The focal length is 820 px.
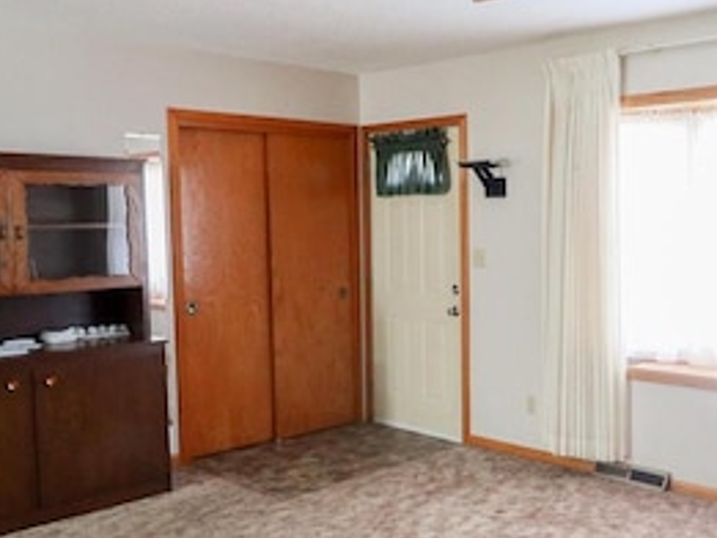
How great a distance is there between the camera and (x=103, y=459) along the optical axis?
14.8ft

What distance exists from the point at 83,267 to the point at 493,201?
7.47ft

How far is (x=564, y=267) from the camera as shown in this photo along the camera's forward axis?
4.52m

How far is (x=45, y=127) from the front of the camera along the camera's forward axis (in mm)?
4823

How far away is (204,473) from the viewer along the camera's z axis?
505cm

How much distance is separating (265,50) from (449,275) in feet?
5.87

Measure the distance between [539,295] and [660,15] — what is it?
174 centimetres

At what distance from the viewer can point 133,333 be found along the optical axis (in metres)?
4.78

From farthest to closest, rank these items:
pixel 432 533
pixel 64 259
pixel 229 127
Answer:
pixel 229 127, pixel 64 259, pixel 432 533

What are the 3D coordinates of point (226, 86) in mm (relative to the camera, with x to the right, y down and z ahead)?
(-755, -1128, 5433)

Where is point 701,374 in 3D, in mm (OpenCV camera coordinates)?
(1787, 554, 3972)

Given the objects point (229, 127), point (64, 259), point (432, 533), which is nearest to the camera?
point (432, 533)

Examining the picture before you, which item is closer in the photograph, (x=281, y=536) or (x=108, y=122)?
(x=281, y=536)

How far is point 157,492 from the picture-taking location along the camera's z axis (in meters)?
4.69

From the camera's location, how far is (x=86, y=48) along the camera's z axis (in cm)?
493

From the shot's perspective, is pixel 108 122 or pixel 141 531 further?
pixel 108 122

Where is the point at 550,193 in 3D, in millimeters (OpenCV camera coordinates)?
(1116, -437, 4596)

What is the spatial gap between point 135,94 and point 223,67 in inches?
23.2

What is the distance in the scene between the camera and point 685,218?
4100 mm

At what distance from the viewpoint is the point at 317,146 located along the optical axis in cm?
587

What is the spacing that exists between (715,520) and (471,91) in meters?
2.98

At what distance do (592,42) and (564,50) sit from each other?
196 millimetres

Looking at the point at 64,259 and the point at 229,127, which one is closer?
the point at 64,259
